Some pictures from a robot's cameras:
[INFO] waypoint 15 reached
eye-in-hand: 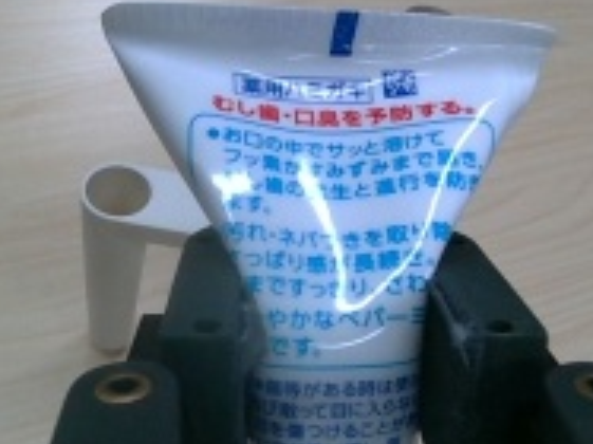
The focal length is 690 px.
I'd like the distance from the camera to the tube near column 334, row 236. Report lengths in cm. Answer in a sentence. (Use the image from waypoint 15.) The z-distance from the camera to the tube near column 334, row 236 is 8.9 cm.
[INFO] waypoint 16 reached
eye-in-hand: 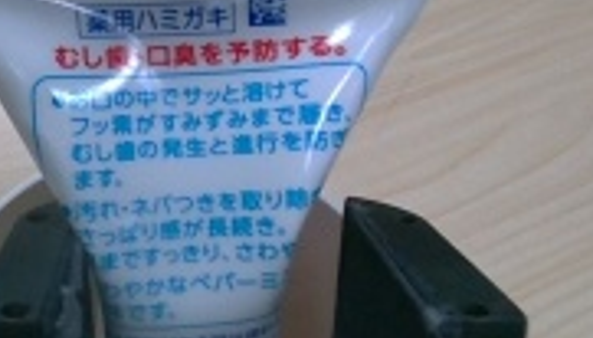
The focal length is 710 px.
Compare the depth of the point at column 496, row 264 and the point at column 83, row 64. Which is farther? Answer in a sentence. Between the point at column 496, row 264 and the point at column 83, row 64, the greater distance from the camera belongs to the point at column 496, row 264.
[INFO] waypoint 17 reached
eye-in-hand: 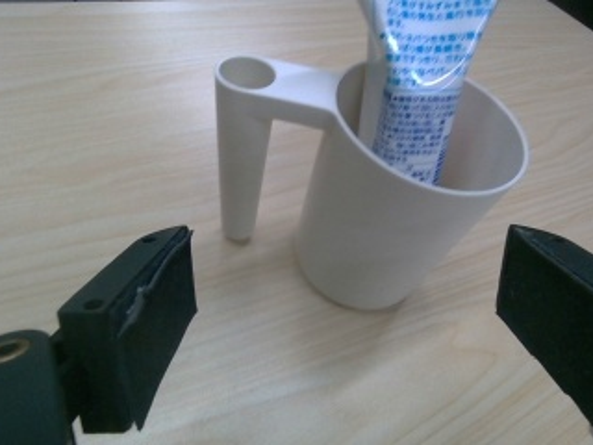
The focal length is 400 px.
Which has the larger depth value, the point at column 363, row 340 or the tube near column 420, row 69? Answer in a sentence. Measured from the camera, the farther of the point at column 363, row 340 and the tube near column 420, row 69 is the point at column 363, row 340.
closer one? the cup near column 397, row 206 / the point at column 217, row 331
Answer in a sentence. Between the cup near column 397, row 206 and the point at column 217, row 331, the lens is nearest to the cup near column 397, row 206.
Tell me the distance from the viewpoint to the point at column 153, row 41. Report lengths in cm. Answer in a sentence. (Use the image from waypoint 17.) Relative to the camera, the point at column 153, row 41 sits at a depth of 30.9 cm.
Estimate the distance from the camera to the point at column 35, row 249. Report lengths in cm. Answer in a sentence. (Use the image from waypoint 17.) In camera coordinates, the point at column 35, row 249 has a depth of 19.4 cm.
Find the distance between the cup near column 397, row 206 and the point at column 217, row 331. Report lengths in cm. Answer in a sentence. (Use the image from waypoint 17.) The cup near column 397, row 206 and the point at column 217, row 331 sit about 10.2 cm from each other.
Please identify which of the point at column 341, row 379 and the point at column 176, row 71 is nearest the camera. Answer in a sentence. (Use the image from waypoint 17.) Of the point at column 341, row 379 and the point at column 176, row 71, the camera is closer to the point at column 341, row 379.
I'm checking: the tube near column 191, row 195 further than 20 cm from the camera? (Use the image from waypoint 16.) no
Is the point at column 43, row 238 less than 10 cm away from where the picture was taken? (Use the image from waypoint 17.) no
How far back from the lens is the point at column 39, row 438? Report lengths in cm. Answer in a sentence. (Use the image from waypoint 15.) The point at column 39, row 438 appears at a camera distance of 25.0 cm.
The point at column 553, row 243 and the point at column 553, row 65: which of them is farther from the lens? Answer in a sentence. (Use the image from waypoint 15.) Seen from the camera, of the point at column 553, row 243 and the point at column 553, row 65 the further one is the point at column 553, row 65.
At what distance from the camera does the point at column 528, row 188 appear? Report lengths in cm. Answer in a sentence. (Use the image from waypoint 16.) The point at column 528, row 188 is at a depth of 28.4 cm.
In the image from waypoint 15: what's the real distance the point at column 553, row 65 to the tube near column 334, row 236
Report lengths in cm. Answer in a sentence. Going straight from the point at column 553, row 65 to the tube near column 334, row 236 covers 44.6 cm.
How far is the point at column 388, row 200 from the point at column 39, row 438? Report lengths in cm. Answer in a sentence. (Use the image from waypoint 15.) The direct distance between the point at column 388, row 200 and the point at column 39, row 438 works out to 21.0 cm.
